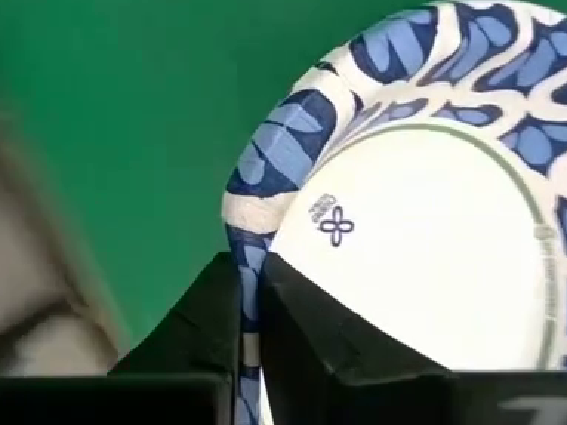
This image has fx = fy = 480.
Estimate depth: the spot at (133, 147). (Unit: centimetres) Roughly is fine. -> 22
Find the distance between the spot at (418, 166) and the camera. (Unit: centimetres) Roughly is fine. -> 16
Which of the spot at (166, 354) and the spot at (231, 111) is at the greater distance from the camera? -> spot at (231, 111)
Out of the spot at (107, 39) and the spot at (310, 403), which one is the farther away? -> spot at (107, 39)
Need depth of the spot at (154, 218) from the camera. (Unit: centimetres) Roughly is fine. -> 23
